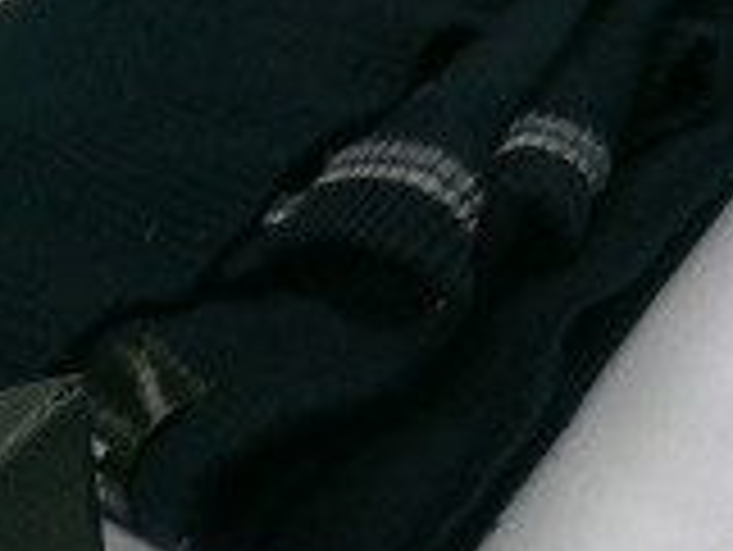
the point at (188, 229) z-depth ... 17.4 cm
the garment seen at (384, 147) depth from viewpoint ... 16.0 cm
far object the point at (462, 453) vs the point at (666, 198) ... the point at (666, 198)
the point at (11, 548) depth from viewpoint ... 7.8 cm
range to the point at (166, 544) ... 14.0 cm
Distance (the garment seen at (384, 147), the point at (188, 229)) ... 3.8 cm
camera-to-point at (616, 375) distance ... 18.2 cm
